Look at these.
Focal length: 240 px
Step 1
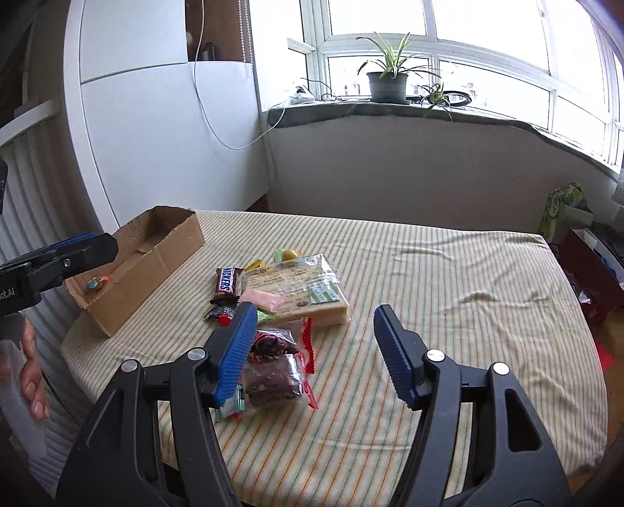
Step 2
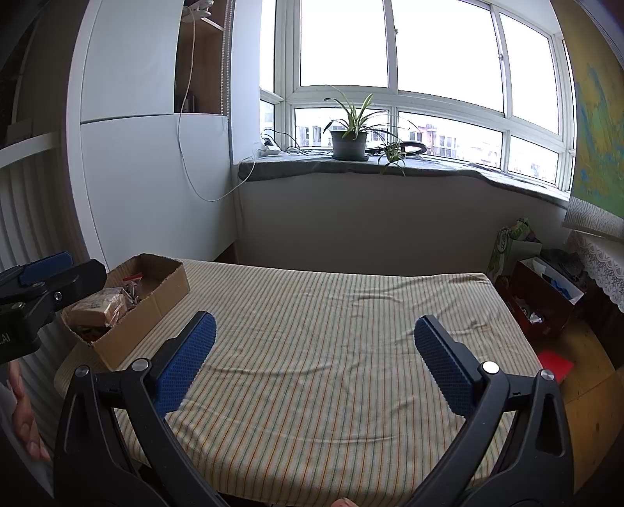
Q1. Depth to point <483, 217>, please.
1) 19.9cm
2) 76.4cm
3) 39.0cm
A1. 2)

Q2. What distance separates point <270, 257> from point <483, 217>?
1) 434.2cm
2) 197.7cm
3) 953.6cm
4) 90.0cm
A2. 4)

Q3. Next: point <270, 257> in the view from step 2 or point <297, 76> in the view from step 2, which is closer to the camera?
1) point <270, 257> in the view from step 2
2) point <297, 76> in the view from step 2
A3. 1)

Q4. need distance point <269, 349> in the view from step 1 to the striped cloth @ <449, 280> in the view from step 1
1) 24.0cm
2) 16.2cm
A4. 1)

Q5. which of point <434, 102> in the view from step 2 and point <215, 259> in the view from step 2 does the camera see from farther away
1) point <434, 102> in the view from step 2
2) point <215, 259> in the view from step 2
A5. 1)

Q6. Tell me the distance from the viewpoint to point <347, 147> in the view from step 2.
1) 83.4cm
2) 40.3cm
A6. 1)

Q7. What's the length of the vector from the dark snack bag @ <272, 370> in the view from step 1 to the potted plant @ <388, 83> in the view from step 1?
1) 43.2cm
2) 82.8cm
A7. 2)

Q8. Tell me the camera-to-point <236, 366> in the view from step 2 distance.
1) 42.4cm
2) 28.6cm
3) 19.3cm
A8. 2)

